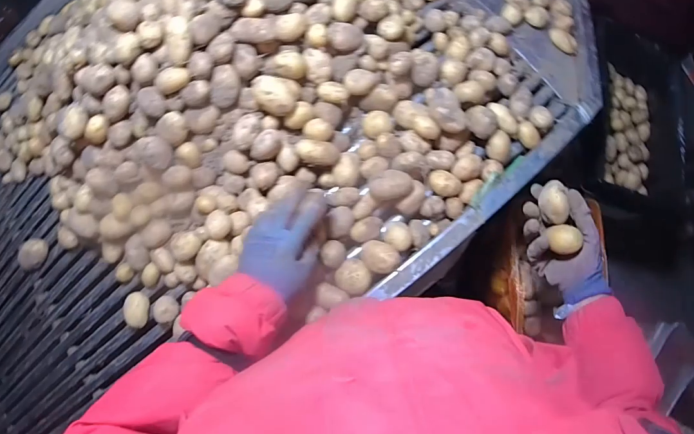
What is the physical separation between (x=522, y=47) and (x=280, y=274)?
1.875 feet

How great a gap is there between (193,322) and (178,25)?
1.233 feet

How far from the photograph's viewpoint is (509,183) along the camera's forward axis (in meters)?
0.528

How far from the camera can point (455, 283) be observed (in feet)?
3.141

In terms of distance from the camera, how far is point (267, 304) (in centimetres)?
41.7

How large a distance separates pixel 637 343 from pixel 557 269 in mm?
150

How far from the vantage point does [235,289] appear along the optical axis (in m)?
0.420

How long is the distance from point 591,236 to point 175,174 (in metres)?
0.564

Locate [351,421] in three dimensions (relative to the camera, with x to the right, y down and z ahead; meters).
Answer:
(0.004, 0.100, 0.175)

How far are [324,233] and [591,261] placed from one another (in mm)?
363

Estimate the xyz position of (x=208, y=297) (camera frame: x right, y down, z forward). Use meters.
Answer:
(-0.147, 0.086, 0.399)

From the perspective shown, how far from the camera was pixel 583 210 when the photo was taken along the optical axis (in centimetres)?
43.2

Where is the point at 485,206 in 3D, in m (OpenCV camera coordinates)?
(0.190, -0.015, 0.520)

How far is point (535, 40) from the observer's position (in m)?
0.619

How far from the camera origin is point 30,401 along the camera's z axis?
559 mm

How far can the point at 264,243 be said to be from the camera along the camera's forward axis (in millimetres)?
449

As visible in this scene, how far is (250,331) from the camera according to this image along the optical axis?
1.231 ft

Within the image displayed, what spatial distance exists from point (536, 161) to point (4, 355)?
109.3cm
